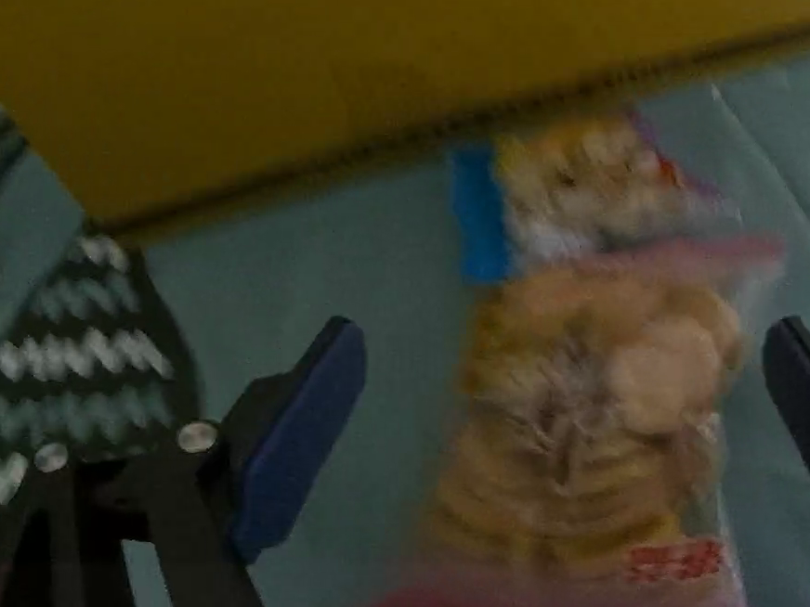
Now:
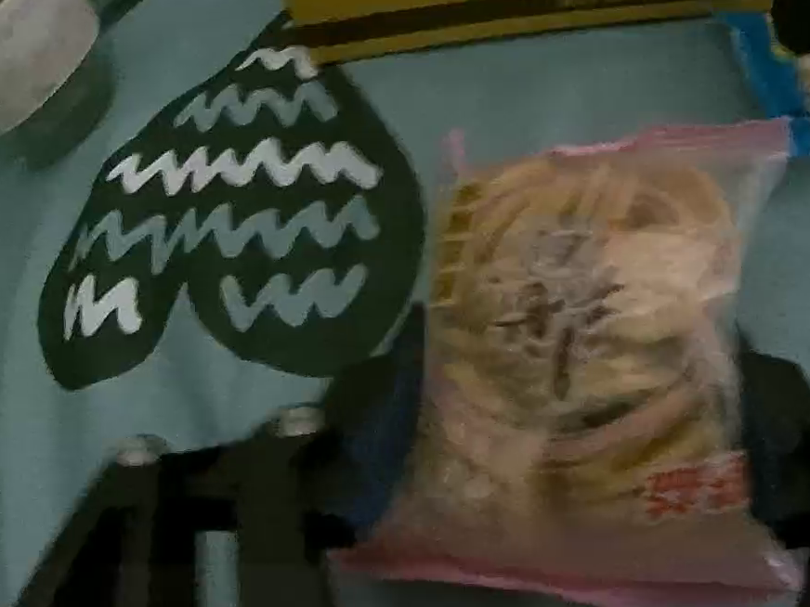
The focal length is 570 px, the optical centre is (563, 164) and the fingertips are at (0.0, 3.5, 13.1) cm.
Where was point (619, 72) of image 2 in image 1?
[356, 228]
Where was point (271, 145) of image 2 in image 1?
[96, 333]
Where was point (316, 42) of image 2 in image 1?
[118, 232]
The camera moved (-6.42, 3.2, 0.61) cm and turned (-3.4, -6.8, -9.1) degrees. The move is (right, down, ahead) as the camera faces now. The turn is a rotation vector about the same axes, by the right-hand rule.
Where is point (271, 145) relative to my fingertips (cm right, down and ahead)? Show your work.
Same point in image 1: (96, 333)
Lens distortion: too large to triangulate
Depth by eye ~ 16.2 cm
Right of the camera ~ -9.2 cm
Down from the camera ~ -0.6 cm
From the fingertips = (right, down, depth) - fingertips = (-9.2, -0.6, 16.2) - (0.0, 3.5, 13.1) = (-9.2, -4.1, 3.1) cm
Between the fingers? no
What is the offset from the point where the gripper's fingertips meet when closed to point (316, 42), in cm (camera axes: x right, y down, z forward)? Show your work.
Same point in image 1: (118, 232)
Lens distortion: too large to triangulate
Depth by eye ~ 17.8 cm
Right of the camera ~ -8.4 cm
Down from the camera ~ -4.2 cm
From the fingertips = (right, down, depth) - fingertips = (-8.4, -4.2, 17.8) - (0.0, 3.5, 13.1) = (-8.4, -7.7, 4.7) cm
Between the fingers? no
